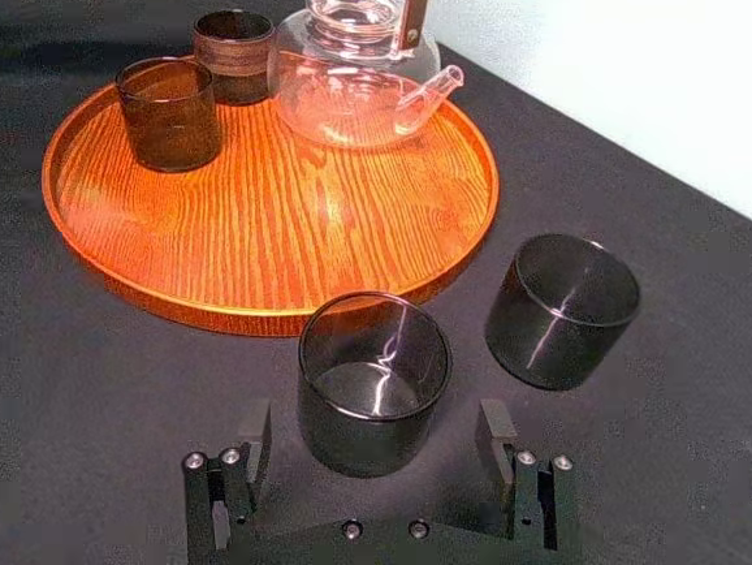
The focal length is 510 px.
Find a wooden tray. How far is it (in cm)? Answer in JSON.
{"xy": [289, 227], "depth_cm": 34.8}
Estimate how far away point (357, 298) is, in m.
0.243
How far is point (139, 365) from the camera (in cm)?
26.7
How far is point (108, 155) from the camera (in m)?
0.386
